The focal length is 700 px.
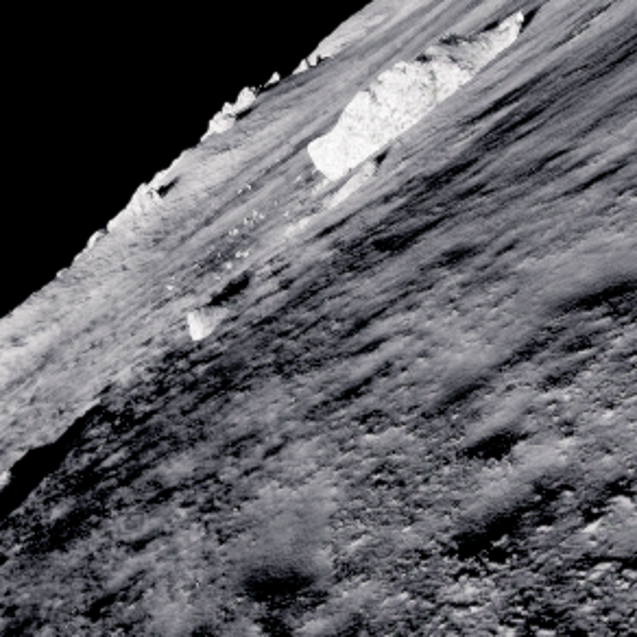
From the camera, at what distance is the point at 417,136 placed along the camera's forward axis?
76.0 feet

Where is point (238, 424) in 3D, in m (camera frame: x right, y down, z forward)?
(-1.23, 1.63, 11.18)

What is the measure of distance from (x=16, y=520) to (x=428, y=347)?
12.7 meters

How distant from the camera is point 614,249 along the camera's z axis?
285 inches

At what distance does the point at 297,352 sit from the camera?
12.2m

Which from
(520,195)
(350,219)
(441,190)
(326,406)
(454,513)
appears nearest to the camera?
(454,513)

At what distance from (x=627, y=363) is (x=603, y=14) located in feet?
52.4

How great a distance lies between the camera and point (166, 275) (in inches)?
1816

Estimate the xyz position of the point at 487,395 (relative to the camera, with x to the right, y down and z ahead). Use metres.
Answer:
(1.64, 0.73, 6.70)

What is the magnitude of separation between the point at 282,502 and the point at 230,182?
2726 inches

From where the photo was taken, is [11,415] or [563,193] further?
[11,415]

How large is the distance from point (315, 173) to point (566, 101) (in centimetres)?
2253

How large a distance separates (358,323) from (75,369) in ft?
106

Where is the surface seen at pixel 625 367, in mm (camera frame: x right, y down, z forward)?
(2473, 380, 5525)

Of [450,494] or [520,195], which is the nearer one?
[450,494]

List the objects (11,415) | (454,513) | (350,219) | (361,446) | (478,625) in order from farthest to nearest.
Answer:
(11,415) > (350,219) > (361,446) > (454,513) > (478,625)

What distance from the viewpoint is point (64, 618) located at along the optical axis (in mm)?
9461

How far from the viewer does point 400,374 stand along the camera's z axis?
28.0 ft

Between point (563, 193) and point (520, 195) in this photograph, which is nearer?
point (563, 193)

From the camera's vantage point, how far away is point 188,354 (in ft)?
65.8

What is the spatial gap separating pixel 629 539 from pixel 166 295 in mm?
35050

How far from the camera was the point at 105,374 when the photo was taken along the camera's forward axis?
3010 cm

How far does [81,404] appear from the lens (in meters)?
27.9
